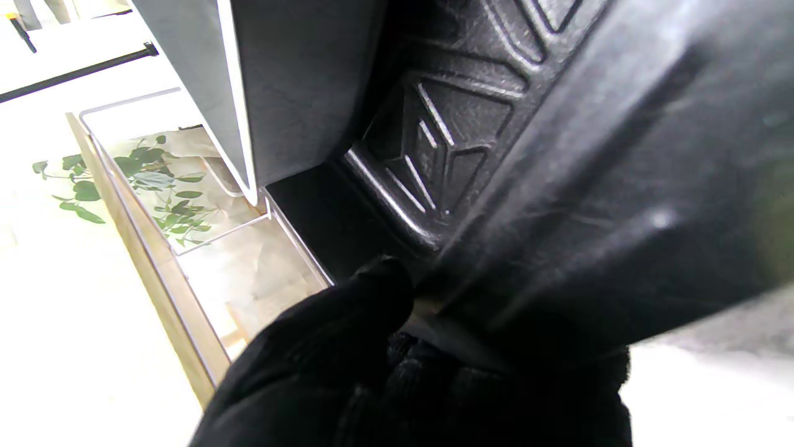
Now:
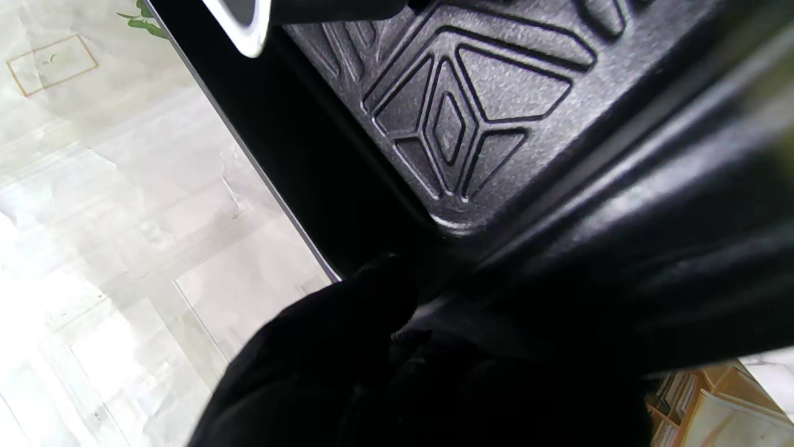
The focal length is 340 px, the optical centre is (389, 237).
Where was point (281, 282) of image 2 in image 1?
out of view
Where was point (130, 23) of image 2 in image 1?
[59, 206]
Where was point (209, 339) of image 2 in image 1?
out of view
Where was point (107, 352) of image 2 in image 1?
out of view
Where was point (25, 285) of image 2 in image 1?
out of view
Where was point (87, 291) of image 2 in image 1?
out of view
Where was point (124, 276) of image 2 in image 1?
out of view
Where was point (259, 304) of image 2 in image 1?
out of view
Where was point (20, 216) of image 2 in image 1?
out of view
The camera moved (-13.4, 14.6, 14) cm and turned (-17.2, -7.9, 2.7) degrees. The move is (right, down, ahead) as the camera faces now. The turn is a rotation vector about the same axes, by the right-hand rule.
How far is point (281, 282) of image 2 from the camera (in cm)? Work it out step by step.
In image 1: out of view, so can't triangulate
Depth ≈ 55.9 cm
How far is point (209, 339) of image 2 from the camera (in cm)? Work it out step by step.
In image 1: out of view, so can't triangulate
Depth ≈ 51.7 cm
